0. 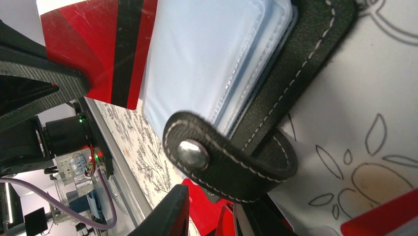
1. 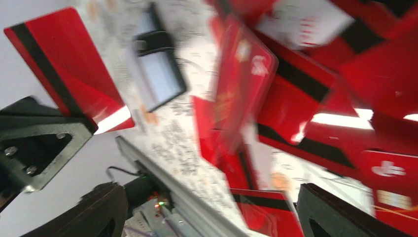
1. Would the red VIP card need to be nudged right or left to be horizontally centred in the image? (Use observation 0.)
right
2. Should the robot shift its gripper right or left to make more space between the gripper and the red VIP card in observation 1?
right
